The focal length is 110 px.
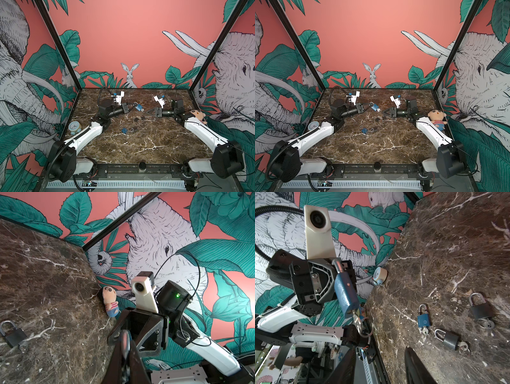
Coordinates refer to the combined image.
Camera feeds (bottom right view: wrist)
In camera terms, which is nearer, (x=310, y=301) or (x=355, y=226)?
(x=310, y=301)

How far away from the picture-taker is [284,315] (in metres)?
0.294

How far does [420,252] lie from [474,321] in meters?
0.319

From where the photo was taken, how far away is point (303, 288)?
6.59 inches

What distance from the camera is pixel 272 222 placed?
497 mm

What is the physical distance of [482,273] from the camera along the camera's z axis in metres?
0.265

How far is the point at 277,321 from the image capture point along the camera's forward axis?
310 millimetres

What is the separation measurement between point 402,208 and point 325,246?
2.249 ft

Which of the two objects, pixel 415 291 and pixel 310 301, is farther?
pixel 415 291

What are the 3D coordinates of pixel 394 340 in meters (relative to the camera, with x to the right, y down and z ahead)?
(0.045, 0.194, 0.420)

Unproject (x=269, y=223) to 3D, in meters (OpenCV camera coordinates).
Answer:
(-0.529, -0.284, 0.494)

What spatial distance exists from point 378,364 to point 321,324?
1.824 ft

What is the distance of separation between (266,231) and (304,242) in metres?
0.151

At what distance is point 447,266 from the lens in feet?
1.134

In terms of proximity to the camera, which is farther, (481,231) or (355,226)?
(355,226)

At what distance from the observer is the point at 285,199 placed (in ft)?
1.598

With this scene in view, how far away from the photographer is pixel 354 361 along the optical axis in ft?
0.315

